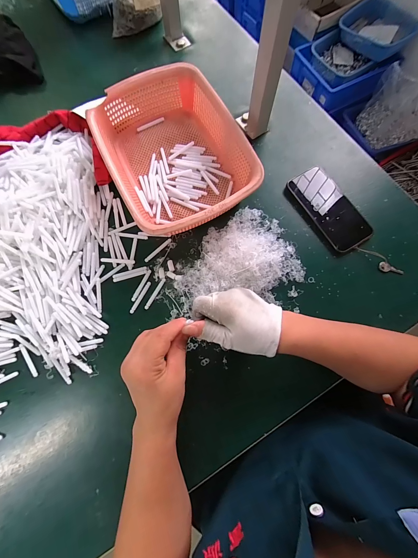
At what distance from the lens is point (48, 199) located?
0.423 metres

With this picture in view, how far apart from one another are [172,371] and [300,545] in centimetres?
17.4

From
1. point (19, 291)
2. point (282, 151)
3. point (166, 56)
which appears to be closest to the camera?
point (19, 291)

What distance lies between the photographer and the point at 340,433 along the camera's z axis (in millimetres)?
265

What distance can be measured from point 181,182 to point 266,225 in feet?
0.578

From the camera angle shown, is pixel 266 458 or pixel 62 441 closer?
pixel 266 458

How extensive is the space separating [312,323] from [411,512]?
0.182m

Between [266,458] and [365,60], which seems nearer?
[266,458]

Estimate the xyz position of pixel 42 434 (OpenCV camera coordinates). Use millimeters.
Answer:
(-244, 229, 356)

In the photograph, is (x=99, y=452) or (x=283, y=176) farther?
(x=283, y=176)

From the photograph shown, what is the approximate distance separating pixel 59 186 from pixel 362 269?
1.784 ft

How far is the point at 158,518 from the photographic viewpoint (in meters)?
0.266

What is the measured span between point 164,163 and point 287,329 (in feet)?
1.223

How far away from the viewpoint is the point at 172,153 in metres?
0.460

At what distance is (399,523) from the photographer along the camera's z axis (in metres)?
0.151

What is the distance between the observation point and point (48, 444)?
1.157 feet

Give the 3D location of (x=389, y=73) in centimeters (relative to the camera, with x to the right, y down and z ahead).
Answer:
(69.5, -78.9, 91.5)

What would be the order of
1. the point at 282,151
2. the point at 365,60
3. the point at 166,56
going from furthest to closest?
the point at 365,60 > the point at 166,56 > the point at 282,151

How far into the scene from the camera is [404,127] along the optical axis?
39.26 inches

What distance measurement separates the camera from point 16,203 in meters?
0.408

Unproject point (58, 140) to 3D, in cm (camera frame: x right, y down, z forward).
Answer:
(-29.2, -26.9, 46.6)

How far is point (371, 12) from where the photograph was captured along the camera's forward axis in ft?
3.136

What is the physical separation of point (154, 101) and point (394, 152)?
1091 mm
